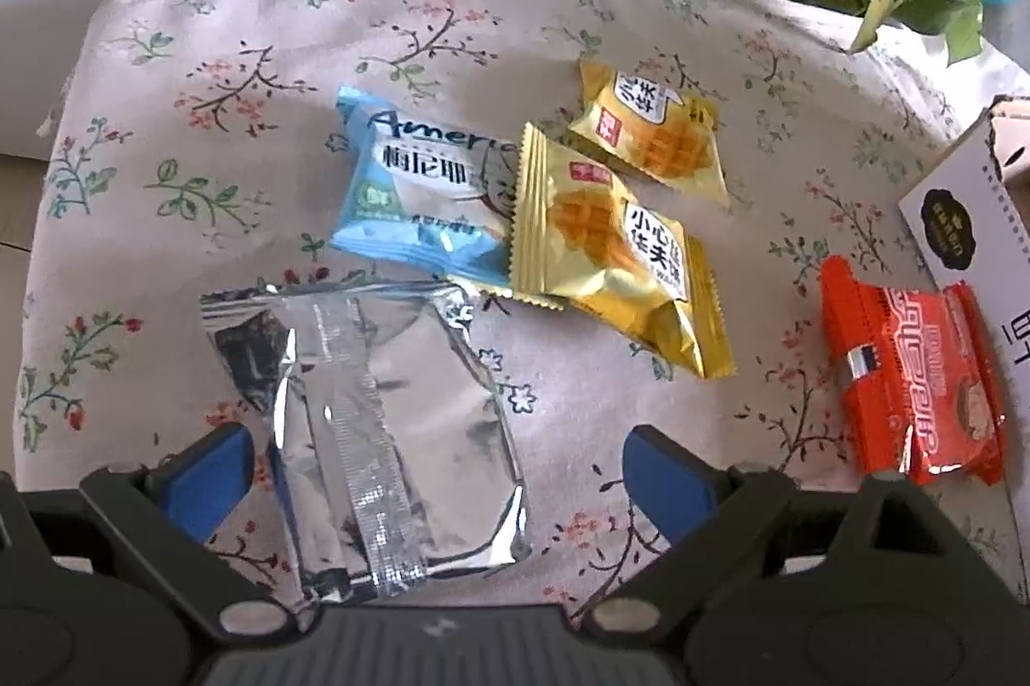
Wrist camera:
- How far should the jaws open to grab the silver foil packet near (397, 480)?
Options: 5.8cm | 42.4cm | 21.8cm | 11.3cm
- 5.8cm
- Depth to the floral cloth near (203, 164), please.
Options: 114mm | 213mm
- 213mm
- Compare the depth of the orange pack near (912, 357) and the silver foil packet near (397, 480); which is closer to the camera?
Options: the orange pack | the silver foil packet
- the silver foil packet
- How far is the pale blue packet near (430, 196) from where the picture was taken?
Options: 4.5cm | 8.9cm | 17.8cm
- 17.8cm
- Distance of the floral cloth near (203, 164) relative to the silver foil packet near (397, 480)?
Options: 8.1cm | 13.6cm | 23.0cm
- 13.6cm
